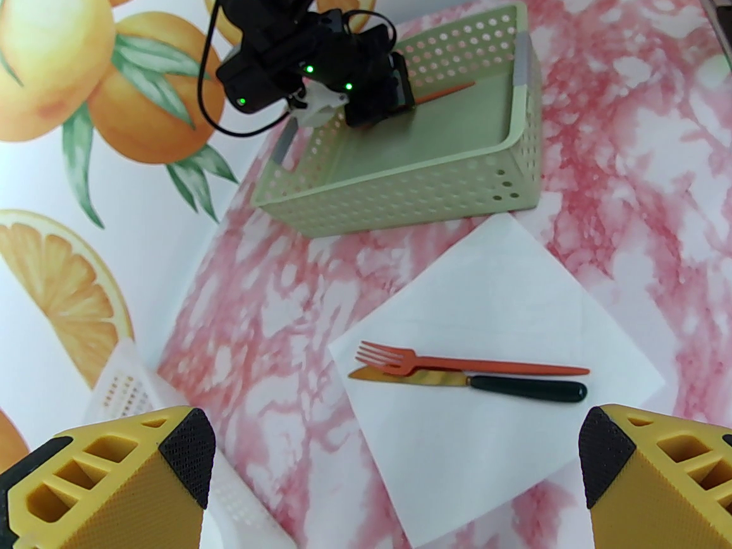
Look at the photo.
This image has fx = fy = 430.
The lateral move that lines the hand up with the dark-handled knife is 7 cm to the right.
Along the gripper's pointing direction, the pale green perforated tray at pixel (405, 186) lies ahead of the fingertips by 26 cm.
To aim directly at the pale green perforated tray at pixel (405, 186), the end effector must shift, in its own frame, down.
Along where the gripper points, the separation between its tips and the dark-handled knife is 13 cm.
